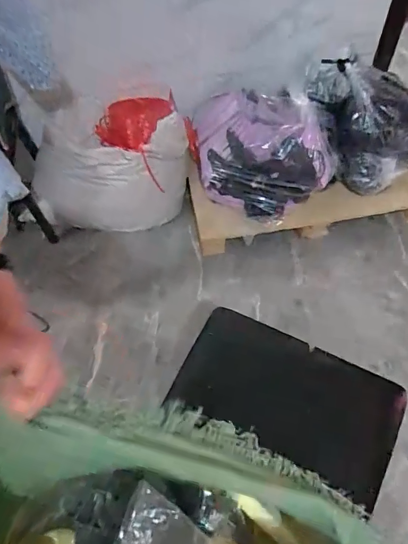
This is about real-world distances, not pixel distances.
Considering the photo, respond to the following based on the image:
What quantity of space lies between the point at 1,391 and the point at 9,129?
1532 mm

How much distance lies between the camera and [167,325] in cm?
157.2

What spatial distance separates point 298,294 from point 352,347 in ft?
0.875

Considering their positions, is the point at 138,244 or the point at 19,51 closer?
the point at 19,51

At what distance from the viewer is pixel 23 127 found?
1595 mm

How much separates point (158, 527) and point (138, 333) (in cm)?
111.1

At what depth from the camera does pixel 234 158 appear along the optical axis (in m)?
1.409

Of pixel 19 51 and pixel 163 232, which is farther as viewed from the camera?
pixel 163 232

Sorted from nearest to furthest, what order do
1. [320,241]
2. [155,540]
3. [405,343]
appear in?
[155,540]
[405,343]
[320,241]

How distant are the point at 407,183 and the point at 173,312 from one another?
101.1 cm

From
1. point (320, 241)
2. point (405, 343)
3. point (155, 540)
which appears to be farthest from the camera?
point (320, 241)

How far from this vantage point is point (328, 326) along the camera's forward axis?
1.373 metres

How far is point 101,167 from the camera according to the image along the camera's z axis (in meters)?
1.497

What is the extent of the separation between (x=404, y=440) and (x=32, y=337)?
1.269 metres

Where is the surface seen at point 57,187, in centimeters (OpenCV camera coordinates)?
(-60.2, -34.5, 163.7)

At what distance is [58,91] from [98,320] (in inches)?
32.58

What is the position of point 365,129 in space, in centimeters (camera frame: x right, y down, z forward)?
(57.3, -50.5, 142.1)

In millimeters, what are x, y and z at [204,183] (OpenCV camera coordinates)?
(3, -342, 1545)

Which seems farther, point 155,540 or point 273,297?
point 273,297

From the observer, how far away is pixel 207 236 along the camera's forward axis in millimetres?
1599

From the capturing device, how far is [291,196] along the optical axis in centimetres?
145.1

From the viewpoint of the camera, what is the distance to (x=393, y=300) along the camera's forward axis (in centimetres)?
152.6

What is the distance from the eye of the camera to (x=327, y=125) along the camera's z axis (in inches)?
56.84
